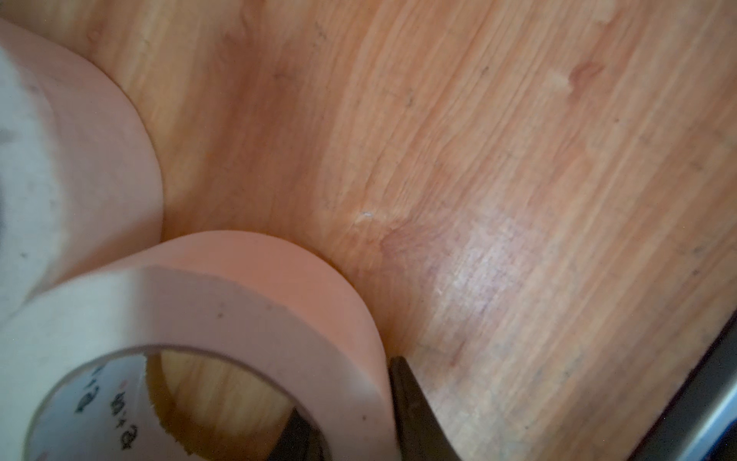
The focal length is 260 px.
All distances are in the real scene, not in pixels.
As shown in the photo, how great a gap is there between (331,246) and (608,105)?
0.366 ft

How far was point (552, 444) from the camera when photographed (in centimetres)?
10.2

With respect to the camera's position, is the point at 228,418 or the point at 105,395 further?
the point at 228,418

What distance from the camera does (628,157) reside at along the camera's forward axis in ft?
0.30

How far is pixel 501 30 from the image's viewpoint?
0.09m

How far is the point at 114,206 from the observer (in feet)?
0.29

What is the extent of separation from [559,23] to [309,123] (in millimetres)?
96

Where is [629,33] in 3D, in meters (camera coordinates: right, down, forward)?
(0.094, -0.062, 0.090)

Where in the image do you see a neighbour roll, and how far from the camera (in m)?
(79, 160), 0.080 m

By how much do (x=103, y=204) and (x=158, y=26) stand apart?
0.07 metres

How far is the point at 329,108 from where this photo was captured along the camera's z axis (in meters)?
0.10

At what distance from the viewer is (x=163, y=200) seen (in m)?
0.11

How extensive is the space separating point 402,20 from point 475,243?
0.08m

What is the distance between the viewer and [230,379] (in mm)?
111

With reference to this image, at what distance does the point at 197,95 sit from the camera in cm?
10.4

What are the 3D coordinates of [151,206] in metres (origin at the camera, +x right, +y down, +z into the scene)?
(-0.082, -0.006, 0.101)
